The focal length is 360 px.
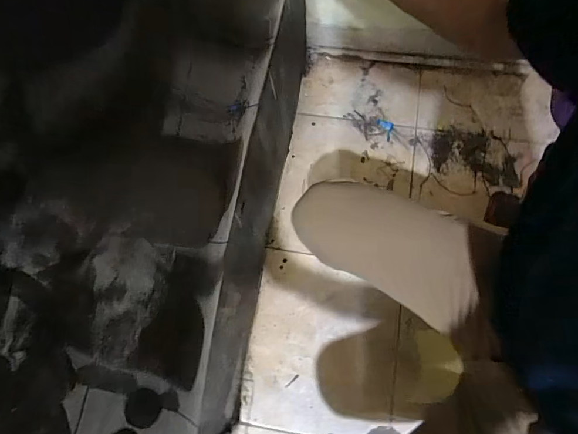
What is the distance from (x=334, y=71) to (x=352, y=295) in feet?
2.105

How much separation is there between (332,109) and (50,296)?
2.984 feet

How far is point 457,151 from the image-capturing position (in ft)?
3.150

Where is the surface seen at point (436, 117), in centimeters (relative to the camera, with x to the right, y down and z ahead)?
(42.1, -28.4, 99.2)

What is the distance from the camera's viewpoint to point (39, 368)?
0.743ft

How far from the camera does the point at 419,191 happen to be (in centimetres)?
92.8

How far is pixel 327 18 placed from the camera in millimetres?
979

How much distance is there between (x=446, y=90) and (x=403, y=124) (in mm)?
176

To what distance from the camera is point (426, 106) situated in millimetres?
1005

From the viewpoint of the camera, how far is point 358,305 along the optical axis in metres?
0.859

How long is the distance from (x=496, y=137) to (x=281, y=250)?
2.214 ft

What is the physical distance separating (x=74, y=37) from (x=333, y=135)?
0.854m

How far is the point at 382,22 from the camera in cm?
98.8

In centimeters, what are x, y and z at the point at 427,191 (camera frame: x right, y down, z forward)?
(36.9, -6.7, 92.7)

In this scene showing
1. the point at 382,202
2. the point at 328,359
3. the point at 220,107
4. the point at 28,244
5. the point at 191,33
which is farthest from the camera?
the point at 220,107

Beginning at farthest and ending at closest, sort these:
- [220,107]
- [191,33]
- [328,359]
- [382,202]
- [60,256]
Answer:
[220,107]
[191,33]
[328,359]
[382,202]
[60,256]

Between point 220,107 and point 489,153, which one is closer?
point 489,153

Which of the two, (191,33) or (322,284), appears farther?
(191,33)

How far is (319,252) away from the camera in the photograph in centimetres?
61.4

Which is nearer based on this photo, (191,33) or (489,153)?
(489,153)

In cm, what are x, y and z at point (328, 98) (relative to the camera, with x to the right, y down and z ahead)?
(11.6, -34.0, 102.7)

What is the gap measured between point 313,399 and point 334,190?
1.608 feet

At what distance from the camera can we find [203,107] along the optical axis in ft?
4.240
